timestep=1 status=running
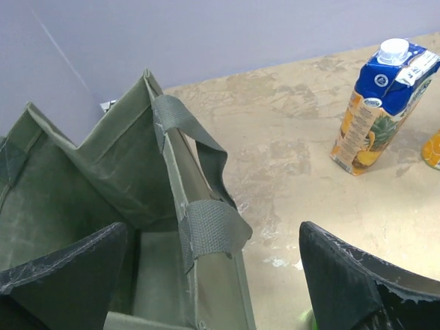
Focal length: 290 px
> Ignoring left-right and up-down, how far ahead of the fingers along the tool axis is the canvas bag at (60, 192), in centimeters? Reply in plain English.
14.2 centimeters.
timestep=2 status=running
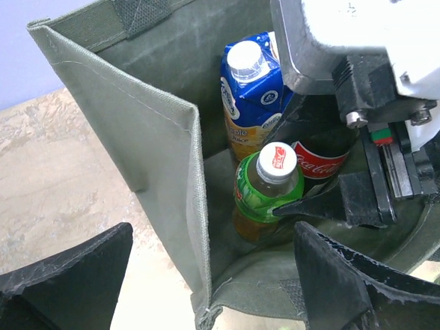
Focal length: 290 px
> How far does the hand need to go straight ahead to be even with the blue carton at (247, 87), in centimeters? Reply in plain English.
About 13.5 centimeters along the axis.
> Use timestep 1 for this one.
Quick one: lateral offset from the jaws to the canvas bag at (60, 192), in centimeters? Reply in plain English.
Around 19.3 centimeters left.
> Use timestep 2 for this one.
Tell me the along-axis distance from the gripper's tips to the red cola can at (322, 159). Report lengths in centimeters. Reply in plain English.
About 11.3 centimeters, forward only.
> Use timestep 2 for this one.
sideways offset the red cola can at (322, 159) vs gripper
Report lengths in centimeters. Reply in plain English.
Roughly 9.6 centimeters right.
